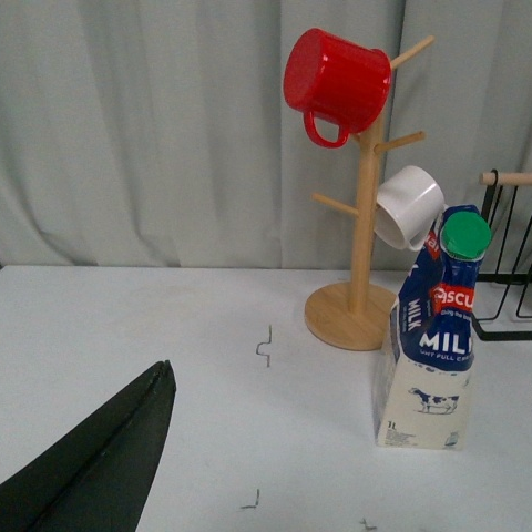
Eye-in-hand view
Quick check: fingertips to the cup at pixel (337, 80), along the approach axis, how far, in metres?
0.307 m
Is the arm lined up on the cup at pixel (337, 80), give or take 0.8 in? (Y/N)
N
